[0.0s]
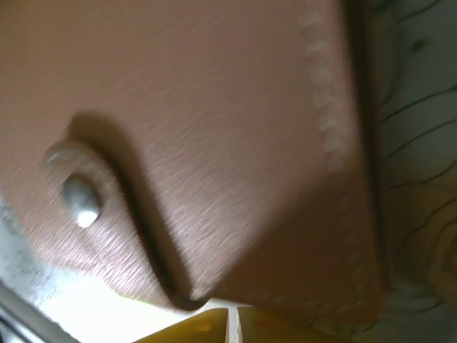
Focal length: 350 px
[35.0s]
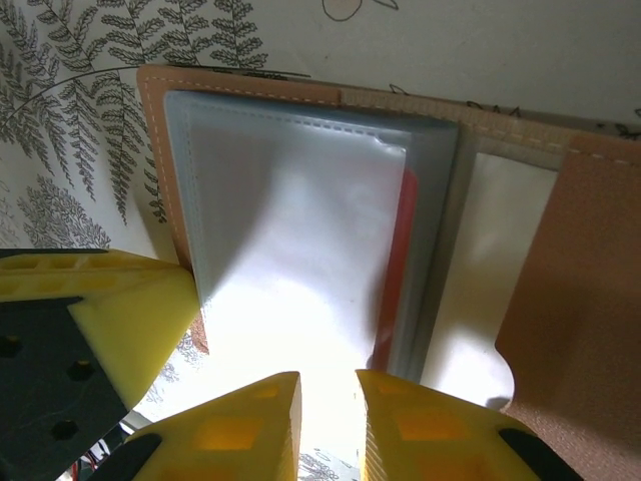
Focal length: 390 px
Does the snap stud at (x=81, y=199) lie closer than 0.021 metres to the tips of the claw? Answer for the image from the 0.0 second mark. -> no
